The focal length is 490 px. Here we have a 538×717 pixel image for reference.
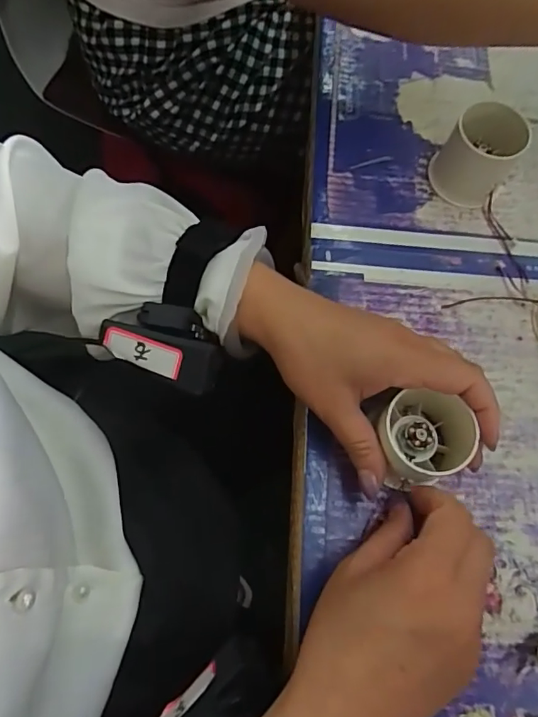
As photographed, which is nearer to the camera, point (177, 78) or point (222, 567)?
point (222, 567)

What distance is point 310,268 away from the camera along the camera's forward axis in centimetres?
35.1

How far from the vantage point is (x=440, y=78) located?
417mm

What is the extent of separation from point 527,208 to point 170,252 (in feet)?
0.897

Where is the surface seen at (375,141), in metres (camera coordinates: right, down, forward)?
(0.083, -0.170, 0.389)

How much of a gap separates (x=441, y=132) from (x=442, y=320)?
0.162m

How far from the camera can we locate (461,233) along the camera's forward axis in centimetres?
36.6

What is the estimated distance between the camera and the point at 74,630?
0.895 ft

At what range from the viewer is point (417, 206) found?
1.221ft

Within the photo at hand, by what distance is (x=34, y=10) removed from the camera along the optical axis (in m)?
0.664

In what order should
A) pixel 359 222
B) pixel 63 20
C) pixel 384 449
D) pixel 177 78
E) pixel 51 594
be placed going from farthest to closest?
pixel 63 20 > pixel 177 78 > pixel 359 222 > pixel 384 449 > pixel 51 594

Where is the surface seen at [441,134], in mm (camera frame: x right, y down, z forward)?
(137, -177, 393)

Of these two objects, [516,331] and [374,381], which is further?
[516,331]

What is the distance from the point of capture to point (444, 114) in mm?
399

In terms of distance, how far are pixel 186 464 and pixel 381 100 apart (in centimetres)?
33.2

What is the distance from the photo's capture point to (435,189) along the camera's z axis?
37.8 cm

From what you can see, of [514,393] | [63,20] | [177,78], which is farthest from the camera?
[63,20]

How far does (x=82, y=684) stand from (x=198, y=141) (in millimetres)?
547

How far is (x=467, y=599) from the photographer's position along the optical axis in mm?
215

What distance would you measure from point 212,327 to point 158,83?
1.301ft

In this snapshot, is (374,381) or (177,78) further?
(177,78)

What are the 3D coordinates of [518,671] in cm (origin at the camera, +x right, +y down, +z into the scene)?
(13.8, 17.4, 26.9)

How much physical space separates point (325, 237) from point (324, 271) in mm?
27
